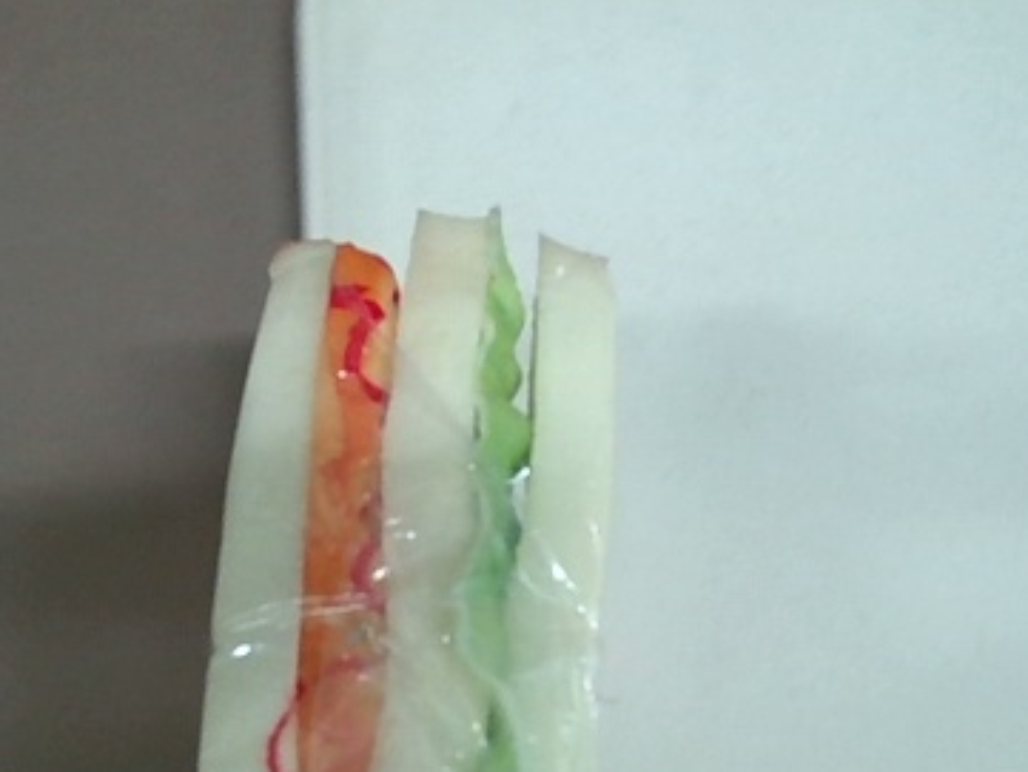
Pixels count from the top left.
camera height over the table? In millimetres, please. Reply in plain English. It's 265 millimetres up.
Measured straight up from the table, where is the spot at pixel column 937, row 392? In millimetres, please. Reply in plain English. It's 0 millimetres up.
